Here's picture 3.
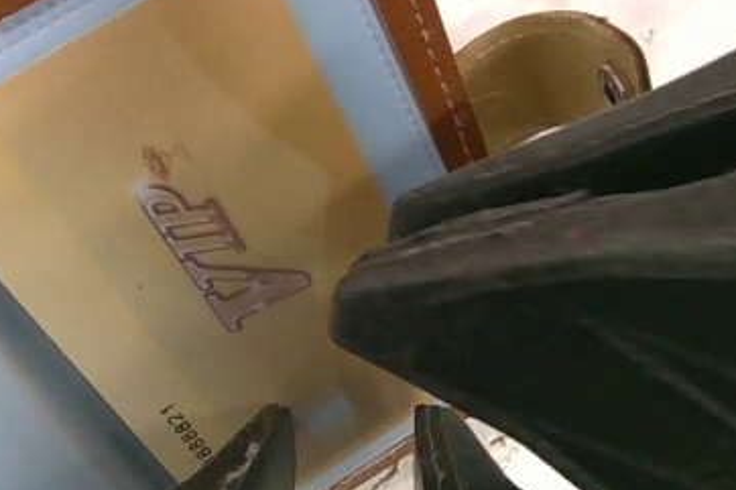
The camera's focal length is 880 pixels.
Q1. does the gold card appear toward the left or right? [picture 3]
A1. Left.

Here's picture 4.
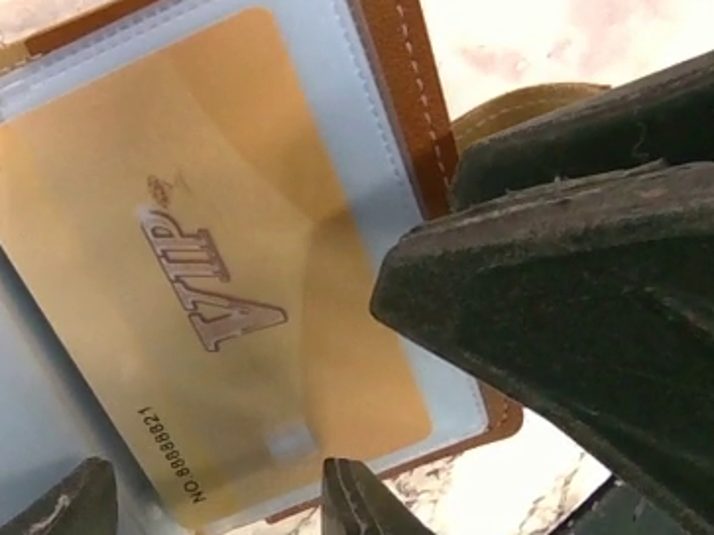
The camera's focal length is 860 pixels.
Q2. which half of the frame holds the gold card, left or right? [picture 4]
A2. Left.

